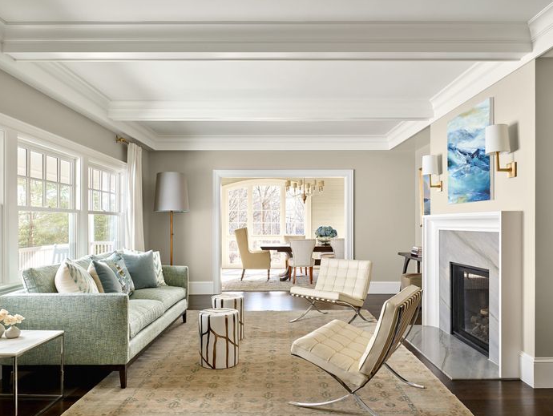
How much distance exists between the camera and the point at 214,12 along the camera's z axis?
2784 millimetres

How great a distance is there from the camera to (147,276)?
461 centimetres

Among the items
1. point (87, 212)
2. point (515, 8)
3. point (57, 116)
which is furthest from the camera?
point (87, 212)

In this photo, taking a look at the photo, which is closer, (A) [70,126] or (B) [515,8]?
(B) [515,8]

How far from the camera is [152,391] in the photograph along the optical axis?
2.99m

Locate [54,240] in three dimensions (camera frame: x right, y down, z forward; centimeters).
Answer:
(-217, 31, 428)

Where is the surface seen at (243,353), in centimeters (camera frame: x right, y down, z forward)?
(-29, 128, 383)

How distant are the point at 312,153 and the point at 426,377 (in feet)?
14.2

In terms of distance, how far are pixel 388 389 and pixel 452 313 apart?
5.58 ft

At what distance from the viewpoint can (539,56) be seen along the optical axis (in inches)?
119

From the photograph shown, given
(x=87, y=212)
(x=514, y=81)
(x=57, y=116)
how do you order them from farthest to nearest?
(x=87, y=212) → (x=57, y=116) → (x=514, y=81)

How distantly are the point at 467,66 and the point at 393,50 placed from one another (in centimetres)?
115

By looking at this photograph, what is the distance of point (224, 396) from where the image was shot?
9.50 feet

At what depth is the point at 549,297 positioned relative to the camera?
306 cm

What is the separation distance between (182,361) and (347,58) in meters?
2.70

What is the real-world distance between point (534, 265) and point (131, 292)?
11.4ft

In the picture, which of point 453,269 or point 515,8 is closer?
point 515,8

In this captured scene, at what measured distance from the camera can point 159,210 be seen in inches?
253

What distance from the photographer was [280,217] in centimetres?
1080

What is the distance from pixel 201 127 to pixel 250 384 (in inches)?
155

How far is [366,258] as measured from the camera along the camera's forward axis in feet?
23.0

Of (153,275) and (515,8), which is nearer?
(515,8)

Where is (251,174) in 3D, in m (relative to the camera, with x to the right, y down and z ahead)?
(-0.40, -0.53, 6.92)
